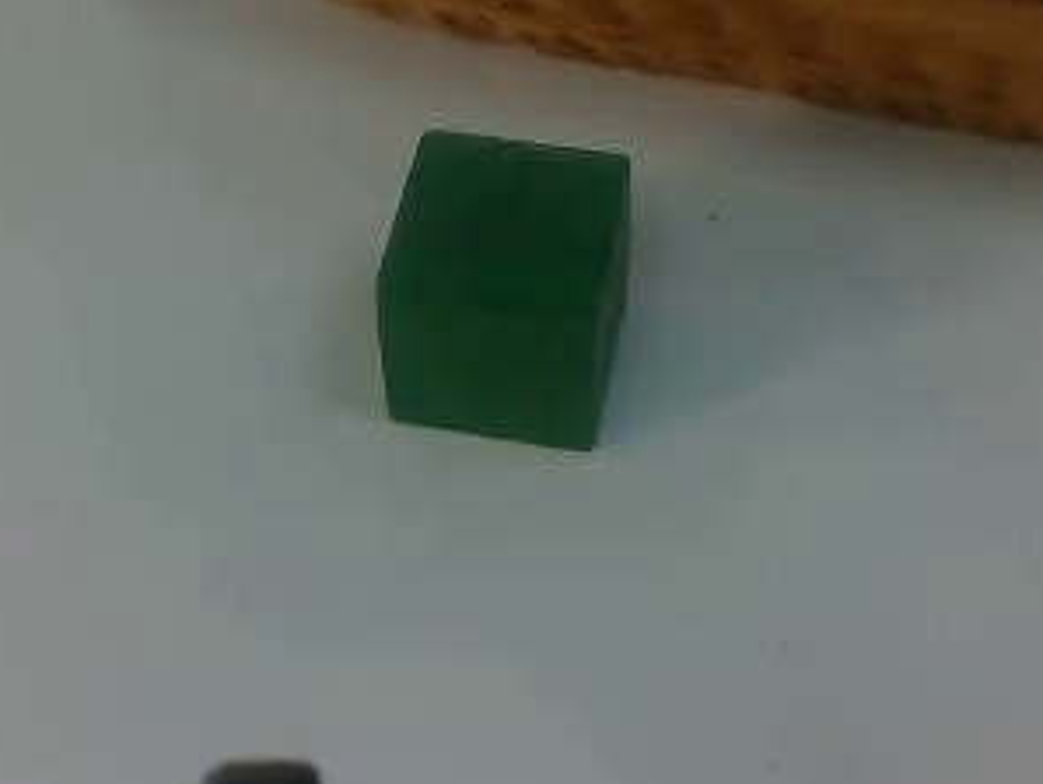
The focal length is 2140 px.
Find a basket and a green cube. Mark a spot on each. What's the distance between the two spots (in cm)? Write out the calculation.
Basket: at (750, 29), depth ~ 52.7 cm
Green cube: at (509, 288), depth ~ 45.5 cm
Gap in the image plane ~ 9.1 cm
Depth gap = 52.7 - 45.5 = 7.2 cm
Total distance = sqrt(gap in the image plane**2 + depth gap**2) = sqrt(9.1**2 + 7.2**2) = 11.6 cm
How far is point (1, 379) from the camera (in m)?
0.51
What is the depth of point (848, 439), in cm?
48.5
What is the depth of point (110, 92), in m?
0.57
